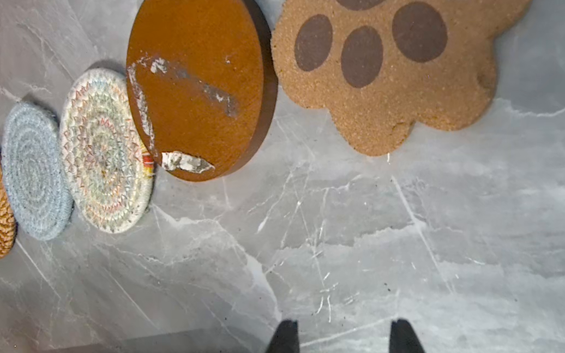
**700 millimeters: is pixel [34, 167] farther than that from the camera? (yes/no)**
No

**How big is the depth gap between pixel [41, 250] and pixel [442, 300] in millimeters? Just the number.**
221

**Depth reading at pixel [191, 253] in millimeters? Just the number.**
252

**I'd like the distance from the camera to pixel [462, 93]. Use millimeters. Just the number.**
127

**Tell me the distance from the viewpoint to pixel [468, 25]. Use millimeters. Just the number.**
121

**Is pixel [368, 57] at less than 100 millimeters from the camera? (yes/no)**
No

**What's the distance between pixel [368, 57] and pixel [442, 300] in millimeters? Just the number.**
103

